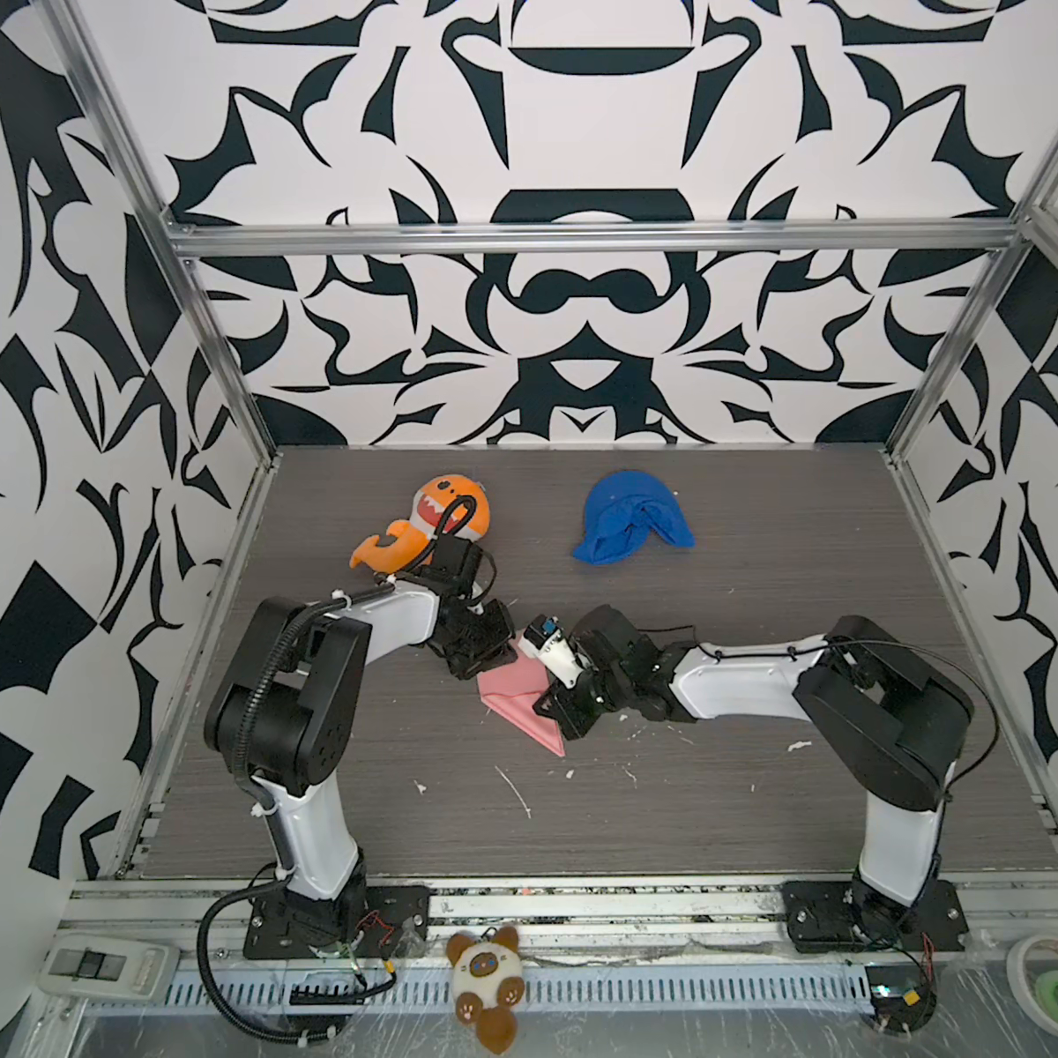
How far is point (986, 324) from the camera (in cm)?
105.3
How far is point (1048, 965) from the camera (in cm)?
73.0
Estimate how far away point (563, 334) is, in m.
1.109
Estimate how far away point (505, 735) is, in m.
0.901
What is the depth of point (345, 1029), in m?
0.688
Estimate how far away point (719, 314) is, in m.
1.088
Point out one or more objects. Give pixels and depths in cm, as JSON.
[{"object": "small electronics board", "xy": [905, 1000], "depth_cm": 71.3}, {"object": "brown white plush toy", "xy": [488, 983], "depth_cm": 69.3}, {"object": "blue cloth cap", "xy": [621, 511], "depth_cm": 107.3}]
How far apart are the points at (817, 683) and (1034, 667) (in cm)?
64.8
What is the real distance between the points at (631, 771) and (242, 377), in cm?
90.3
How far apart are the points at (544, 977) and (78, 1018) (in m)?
0.489
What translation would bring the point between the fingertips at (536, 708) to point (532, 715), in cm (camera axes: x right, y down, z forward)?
-0.6, 0.7, -0.8
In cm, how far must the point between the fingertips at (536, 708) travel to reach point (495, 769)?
9.5
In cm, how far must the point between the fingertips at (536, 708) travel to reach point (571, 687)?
10.5
